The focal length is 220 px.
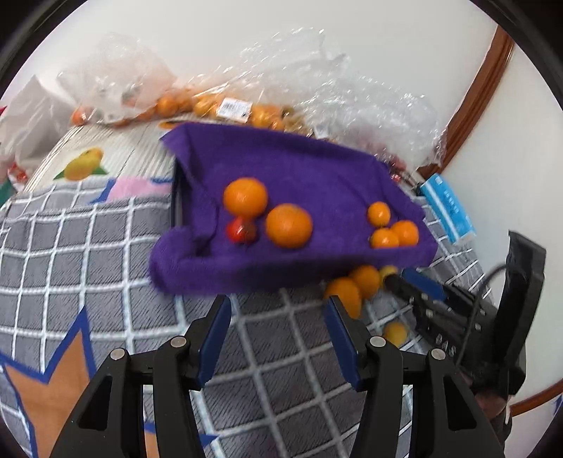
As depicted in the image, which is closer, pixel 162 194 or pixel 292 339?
pixel 292 339

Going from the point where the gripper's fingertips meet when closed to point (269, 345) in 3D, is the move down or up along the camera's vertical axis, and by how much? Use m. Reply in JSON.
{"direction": "down", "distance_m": 0.038}

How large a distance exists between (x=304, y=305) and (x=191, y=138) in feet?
0.73

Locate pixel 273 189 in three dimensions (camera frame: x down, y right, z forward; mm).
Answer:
(-64, -6, 243)

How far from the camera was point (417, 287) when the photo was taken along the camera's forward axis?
0.548 ft

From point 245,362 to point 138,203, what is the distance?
17.1 centimetres

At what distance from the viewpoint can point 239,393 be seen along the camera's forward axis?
11.6 cm

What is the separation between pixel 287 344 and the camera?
0.15 m

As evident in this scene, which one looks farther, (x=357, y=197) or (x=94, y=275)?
(x=357, y=197)

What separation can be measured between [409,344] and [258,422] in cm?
16.7

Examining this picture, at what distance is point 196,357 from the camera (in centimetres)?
6.8

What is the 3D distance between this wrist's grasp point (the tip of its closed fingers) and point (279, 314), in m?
0.04

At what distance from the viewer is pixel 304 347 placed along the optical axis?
151 mm

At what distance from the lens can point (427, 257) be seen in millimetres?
249

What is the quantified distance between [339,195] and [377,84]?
0.22 m

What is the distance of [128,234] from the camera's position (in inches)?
6.10

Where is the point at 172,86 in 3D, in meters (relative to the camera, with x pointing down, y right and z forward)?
(-0.293, -0.195, 0.284)

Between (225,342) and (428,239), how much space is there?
0.953ft

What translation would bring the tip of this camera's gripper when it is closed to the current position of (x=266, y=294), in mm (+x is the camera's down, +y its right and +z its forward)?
(5, -9, 38)

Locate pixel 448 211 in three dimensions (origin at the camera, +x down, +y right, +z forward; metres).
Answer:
(-0.069, 0.355, 0.343)

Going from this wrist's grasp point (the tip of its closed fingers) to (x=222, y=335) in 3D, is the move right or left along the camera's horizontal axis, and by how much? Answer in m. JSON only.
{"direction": "left", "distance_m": 0.026}

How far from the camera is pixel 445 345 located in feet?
0.35

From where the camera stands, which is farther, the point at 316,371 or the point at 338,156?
the point at 338,156

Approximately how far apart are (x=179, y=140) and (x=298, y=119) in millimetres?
224

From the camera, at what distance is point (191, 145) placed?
0.21m

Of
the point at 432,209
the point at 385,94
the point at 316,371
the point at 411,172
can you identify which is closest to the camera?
the point at 316,371

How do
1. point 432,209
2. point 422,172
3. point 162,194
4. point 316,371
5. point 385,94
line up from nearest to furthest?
point 316,371, point 162,194, point 385,94, point 432,209, point 422,172
